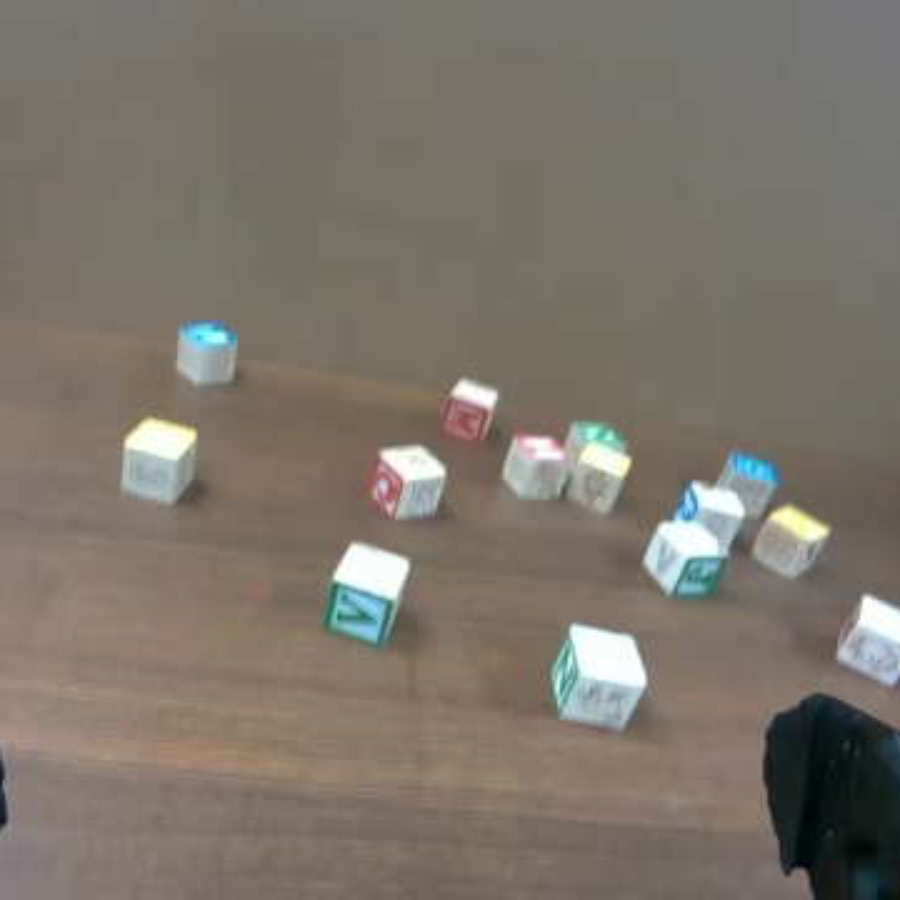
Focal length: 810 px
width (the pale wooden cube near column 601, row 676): 4.0 cm
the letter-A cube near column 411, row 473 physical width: 4.0 cm
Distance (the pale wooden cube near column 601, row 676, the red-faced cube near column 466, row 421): 25.6 cm
